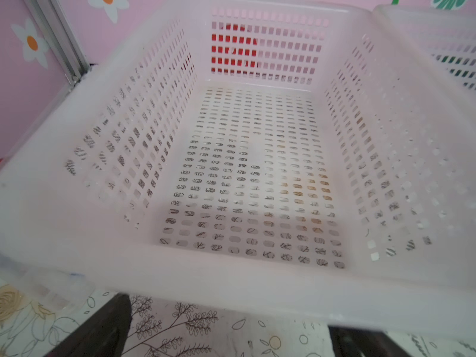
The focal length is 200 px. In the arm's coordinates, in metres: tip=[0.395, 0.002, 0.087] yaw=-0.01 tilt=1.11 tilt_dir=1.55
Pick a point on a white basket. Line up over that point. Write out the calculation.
White basket: at (322, 191)
Where the gripper would land: (225, 322)
Error right in the image ≈ 0.107 m
Error up in the image ≈ 0.114 m
Image right, in the arm's axes = (cos(yaw), sin(yaw)) = (cos(-0.01), sin(-0.01)) = (1.000, -0.010)
Image up, in the arm's axes = (-sin(yaw), cos(yaw)) = (0.010, 1.000)
Move = error right × image right + error up × image up = 0.107 × (1.000, -0.010) + 0.114 × (0.010, 1.000) = (0.108, 0.113) m
New position = tip + move = (0.395, 0.002) + (0.108, 0.113) = (0.503, 0.115) m
Length of the move = √(0.108² + 0.113²) = 0.156 m
Already lined up (within 0.02 m)? 0.156 ≥ 0.02, so no
